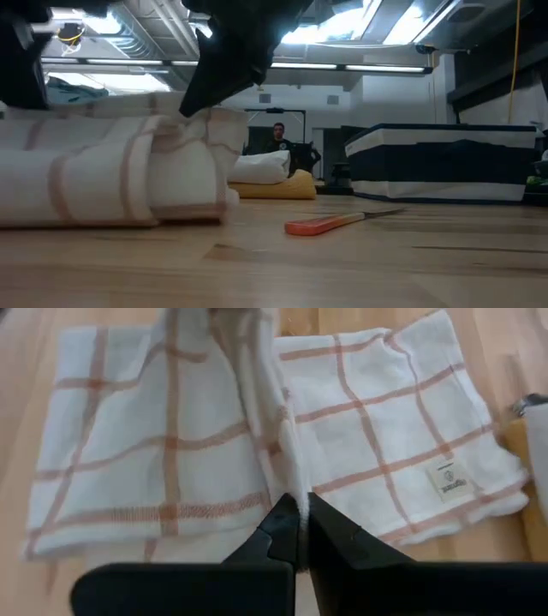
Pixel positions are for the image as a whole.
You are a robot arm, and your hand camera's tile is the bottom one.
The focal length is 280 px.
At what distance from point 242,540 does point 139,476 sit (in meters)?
0.079

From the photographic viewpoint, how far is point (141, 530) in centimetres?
17.2

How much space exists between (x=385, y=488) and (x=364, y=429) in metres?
0.048

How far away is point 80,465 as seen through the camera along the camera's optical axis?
0.177m

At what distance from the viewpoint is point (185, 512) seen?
0.179 meters

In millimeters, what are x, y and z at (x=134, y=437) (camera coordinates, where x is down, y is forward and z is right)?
(-15, 185, -93)

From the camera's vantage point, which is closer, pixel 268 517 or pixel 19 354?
pixel 268 517

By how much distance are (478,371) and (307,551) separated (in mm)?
293

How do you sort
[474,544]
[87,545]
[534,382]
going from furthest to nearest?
[534,382], [474,544], [87,545]

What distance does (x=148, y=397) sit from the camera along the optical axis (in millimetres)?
189

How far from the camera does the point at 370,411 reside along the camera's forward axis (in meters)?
0.223

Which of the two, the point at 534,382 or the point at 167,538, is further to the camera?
the point at 534,382

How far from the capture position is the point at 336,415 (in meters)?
0.218

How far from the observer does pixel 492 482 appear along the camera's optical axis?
8.59 inches

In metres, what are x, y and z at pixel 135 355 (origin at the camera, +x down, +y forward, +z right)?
(-0.079, 0.207, -0.103)

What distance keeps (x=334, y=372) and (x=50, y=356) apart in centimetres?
22.1

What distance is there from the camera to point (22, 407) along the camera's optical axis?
19.0 cm
